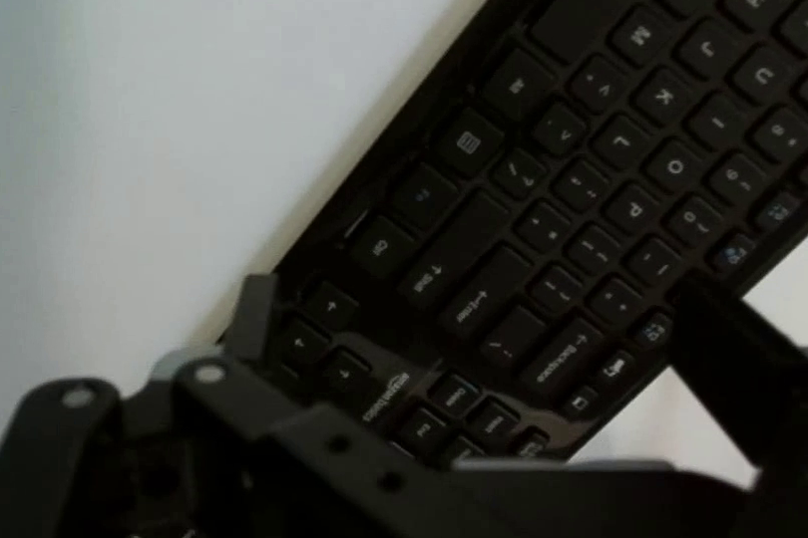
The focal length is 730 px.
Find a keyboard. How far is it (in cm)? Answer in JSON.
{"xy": [708, 54], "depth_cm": 22.9}
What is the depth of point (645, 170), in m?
0.242
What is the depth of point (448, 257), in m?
0.254
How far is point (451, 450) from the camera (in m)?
0.277
